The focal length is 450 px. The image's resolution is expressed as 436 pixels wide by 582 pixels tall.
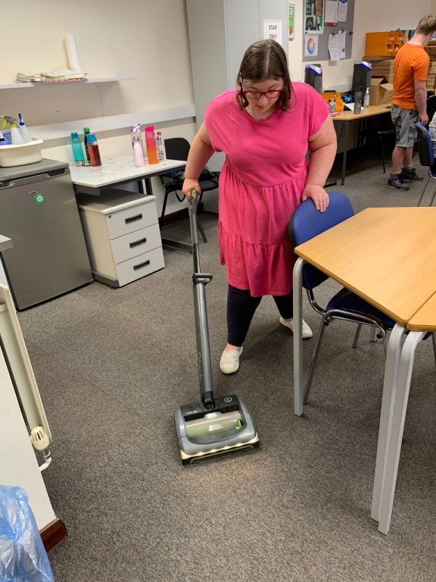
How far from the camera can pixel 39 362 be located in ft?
7.55

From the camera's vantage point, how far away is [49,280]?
113 inches

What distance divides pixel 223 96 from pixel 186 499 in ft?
4.65

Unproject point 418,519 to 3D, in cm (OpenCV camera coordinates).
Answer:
(63, 71, 139)

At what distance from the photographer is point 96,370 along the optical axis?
221cm

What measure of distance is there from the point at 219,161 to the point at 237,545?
3.28 metres

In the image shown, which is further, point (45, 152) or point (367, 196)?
point (367, 196)

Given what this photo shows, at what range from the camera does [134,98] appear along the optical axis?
3621mm

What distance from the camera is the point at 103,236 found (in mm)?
2924

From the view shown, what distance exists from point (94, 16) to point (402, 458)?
338cm

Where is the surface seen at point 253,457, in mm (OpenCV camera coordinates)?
(131, 618, 1657)

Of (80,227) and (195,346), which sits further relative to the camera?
(80,227)

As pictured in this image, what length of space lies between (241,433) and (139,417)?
48 cm

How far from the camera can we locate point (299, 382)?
174 cm

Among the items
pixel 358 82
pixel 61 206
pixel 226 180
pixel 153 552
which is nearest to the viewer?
pixel 153 552

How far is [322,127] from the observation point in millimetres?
1657

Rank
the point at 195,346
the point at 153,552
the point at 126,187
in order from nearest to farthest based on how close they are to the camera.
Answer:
the point at 153,552
the point at 195,346
the point at 126,187

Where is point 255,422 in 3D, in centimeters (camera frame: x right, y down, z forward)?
(15, 53, 181)

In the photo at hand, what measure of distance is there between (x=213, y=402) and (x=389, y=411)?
27.3 inches

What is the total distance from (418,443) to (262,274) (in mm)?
871

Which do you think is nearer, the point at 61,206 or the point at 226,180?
the point at 226,180

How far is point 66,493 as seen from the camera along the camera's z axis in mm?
1567

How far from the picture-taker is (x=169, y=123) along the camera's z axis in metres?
3.96
